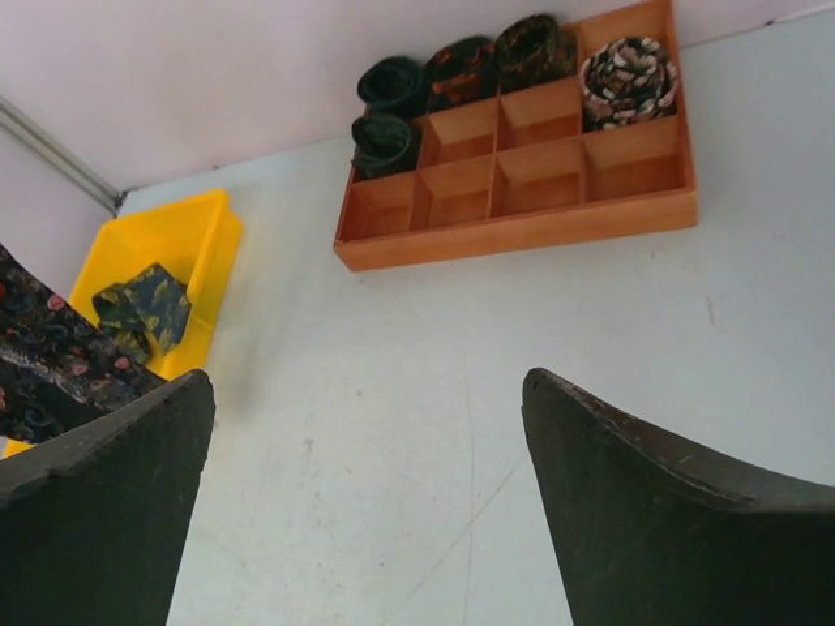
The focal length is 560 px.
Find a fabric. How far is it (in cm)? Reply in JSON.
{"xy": [629, 72], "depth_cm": 49.4}
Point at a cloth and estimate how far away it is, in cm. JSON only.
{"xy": [536, 46], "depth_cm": 60.6}
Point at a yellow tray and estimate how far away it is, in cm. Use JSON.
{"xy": [180, 235], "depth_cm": 81.9}
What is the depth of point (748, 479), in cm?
7.4
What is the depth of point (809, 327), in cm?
40.6
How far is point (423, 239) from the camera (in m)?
0.564
